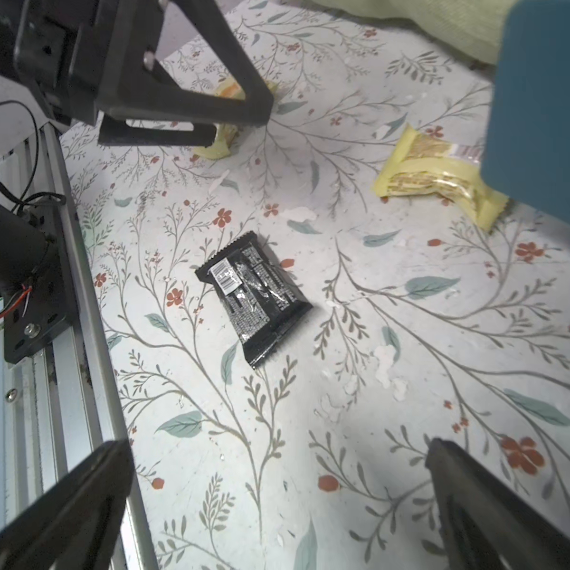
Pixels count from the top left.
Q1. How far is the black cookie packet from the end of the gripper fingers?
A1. Around 12.6 cm to the black cookie packet.

